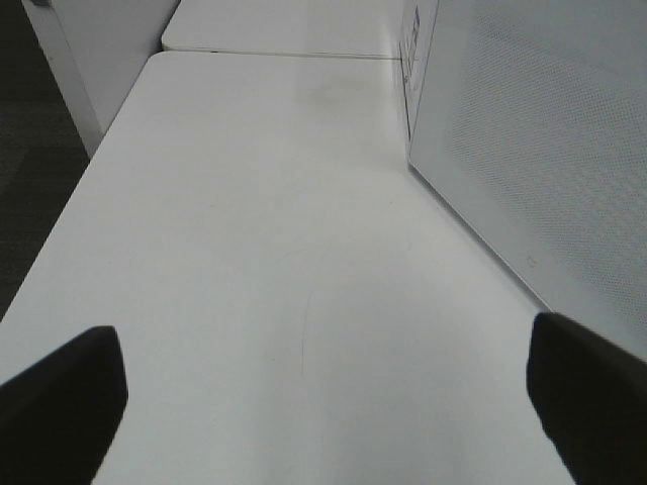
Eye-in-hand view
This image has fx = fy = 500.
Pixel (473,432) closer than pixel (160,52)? yes
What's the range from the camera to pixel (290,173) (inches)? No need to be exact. Maybe 22 in.
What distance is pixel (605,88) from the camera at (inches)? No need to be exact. Pixel (605,88) sits about 12 in away.
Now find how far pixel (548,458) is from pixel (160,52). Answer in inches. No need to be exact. My estimate is 27 in.
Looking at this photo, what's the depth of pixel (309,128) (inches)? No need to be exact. About 24 in from the camera.
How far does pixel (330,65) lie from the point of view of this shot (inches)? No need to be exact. Roughly 28 in from the viewpoint.
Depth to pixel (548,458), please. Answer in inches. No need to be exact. Depth: 14 in.
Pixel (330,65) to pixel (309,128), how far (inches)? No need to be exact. My estimate is 6 in.
